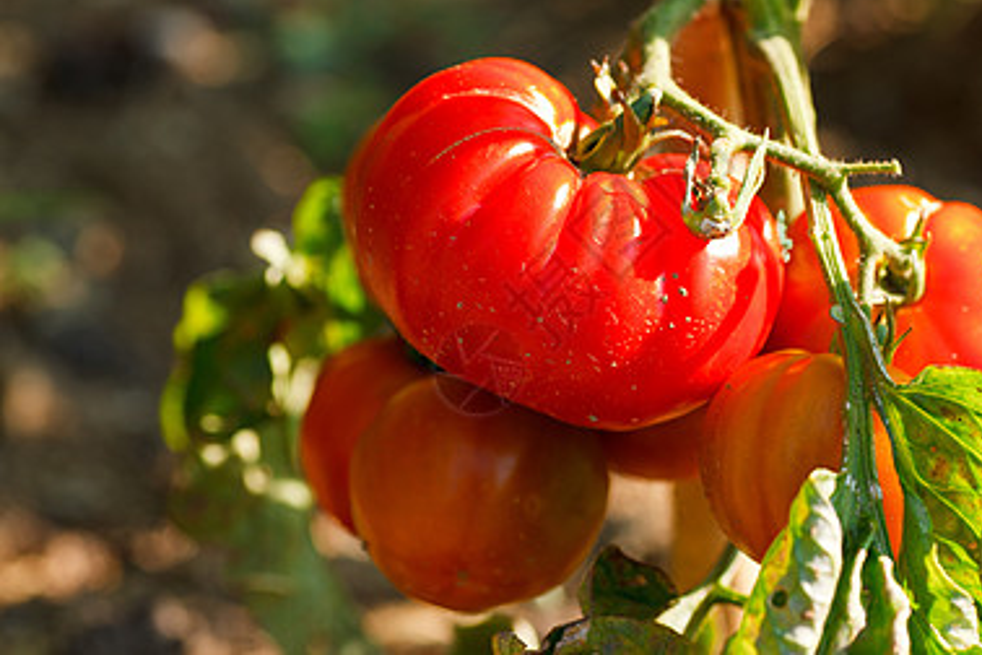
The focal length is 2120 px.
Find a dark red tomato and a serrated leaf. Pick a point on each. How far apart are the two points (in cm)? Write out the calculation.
Dark red tomato: at (549, 253), depth ≈ 44.0 cm
Serrated leaf: at (949, 466), depth ≈ 43.5 cm
Offset in the image plane ≈ 9.3 cm
Depth offset = 44.0 - 43.5 = 0.5 cm
Straight-line distance = sqrt(offset in the image plane^2 + depth offset^2) = sqrt(9.3^2 + 0.5^2) = 9.3 cm
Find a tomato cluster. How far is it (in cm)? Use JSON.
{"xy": [604, 341], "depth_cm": 44.4}
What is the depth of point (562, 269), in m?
0.44
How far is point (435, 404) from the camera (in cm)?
51.8
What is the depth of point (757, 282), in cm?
45.3
